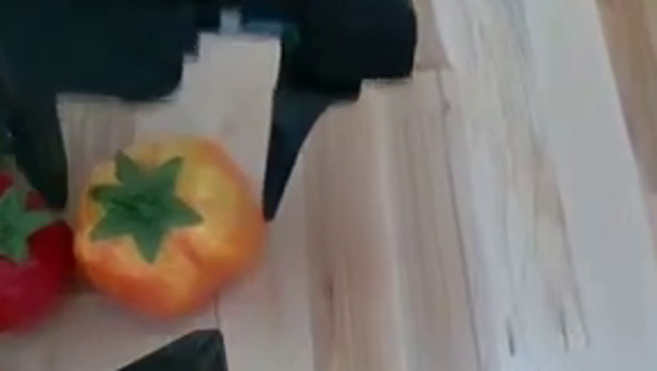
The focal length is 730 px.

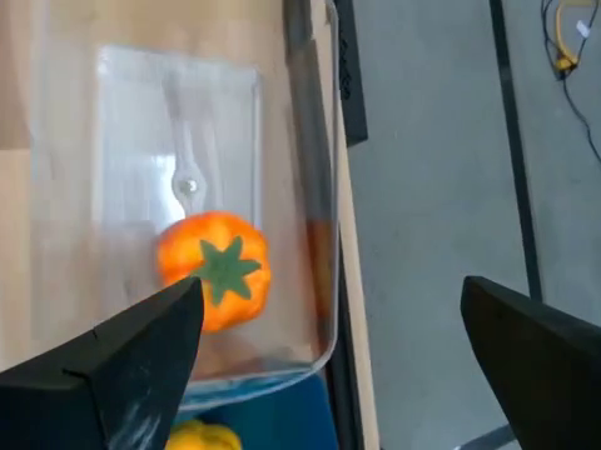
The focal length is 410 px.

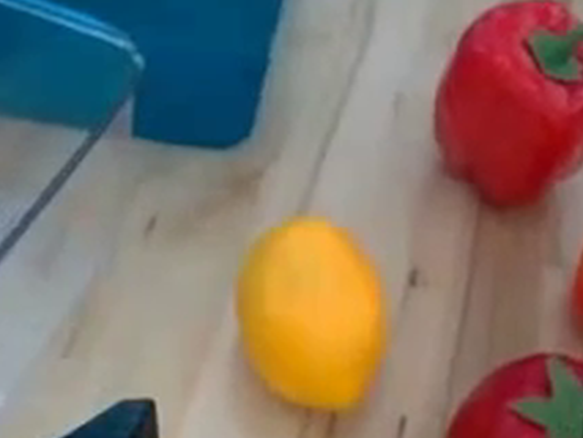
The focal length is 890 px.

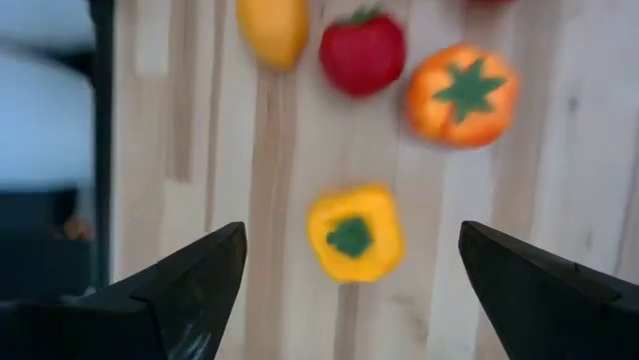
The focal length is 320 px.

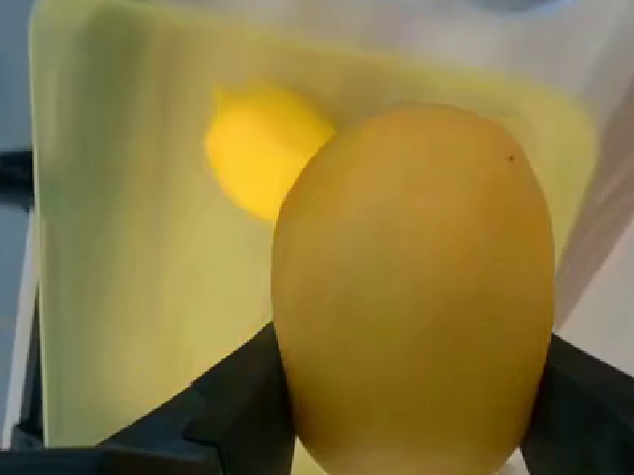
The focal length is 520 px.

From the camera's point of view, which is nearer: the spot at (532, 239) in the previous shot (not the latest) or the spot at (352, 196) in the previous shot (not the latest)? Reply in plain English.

Between the spot at (532, 239) in the previous shot (not the latest) and the spot at (352, 196) in the previous shot (not the latest), the one that comes first in depth is the spot at (352, 196) in the previous shot (not the latest).

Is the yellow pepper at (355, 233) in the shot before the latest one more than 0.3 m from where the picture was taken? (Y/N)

N

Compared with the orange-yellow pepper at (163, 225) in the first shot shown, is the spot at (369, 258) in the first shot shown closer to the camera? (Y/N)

N

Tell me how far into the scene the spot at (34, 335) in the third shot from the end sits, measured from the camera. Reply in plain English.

The camera is separated from the spot at (34, 335) in the third shot from the end by 0.349 m.

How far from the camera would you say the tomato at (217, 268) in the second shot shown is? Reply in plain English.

From the lens, the tomato at (217, 268) in the second shot shown is about 0.251 m away.

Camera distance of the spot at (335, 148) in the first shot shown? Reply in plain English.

The distance from the camera to the spot at (335, 148) in the first shot shown is 0.388 m.

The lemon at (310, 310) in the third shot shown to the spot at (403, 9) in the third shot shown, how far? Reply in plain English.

From the lemon at (310, 310) in the third shot shown to the spot at (403, 9) in the third shot shown it is 0.265 m.

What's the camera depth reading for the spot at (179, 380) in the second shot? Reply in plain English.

The spot at (179, 380) in the second shot appears at a camera distance of 0.089 m.

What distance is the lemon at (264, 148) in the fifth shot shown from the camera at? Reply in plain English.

The camera is separated from the lemon at (264, 148) in the fifth shot shown by 0.196 m.

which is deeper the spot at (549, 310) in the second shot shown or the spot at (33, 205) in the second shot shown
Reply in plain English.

Of the two, the spot at (549, 310) in the second shot shown and the spot at (33, 205) in the second shot shown, the farther is the spot at (33, 205) in the second shot shown.

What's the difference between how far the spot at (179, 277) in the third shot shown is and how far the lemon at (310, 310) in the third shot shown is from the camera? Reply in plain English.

The depth gap between the lemon at (310, 310) in the third shot shown and the farther spot at (179, 277) in the third shot shown is 0.061 m.

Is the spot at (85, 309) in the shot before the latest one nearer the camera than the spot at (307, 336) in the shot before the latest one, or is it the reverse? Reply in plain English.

For the spot at (85, 309) in the shot before the latest one versus the spot at (307, 336) in the shot before the latest one, closer to the camera is the spot at (85, 309) in the shot before the latest one.

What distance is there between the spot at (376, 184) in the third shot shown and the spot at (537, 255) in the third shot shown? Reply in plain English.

The real-world distance between the spot at (376, 184) in the third shot shown and the spot at (537, 255) in the third shot shown is approximately 0.082 m.

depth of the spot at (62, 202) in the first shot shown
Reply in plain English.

The camera sees the spot at (62, 202) in the first shot shown at a depth of 0.310 m.

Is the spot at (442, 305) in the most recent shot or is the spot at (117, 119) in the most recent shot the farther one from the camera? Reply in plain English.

Measured from the camera, the farther of the spot at (442, 305) in the most recent shot and the spot at (117, 119) in the most recent shot is the spot at (117, 119) in the most recent shot.

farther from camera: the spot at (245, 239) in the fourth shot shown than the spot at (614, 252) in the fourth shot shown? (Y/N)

N

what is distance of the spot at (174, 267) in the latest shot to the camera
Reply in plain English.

Measured from the camera, the spot at (174, 267) in the latest shot is 0.272 m away.

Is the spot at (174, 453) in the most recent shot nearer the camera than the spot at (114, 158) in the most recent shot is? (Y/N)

Y

